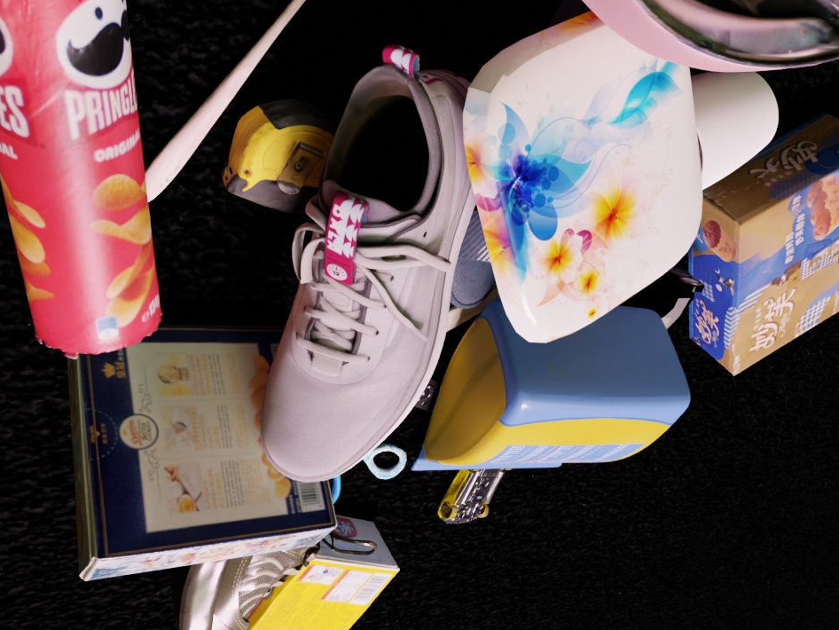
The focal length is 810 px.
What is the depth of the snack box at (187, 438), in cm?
50.8
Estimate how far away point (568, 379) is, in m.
0.624
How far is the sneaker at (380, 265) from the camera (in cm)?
45.9
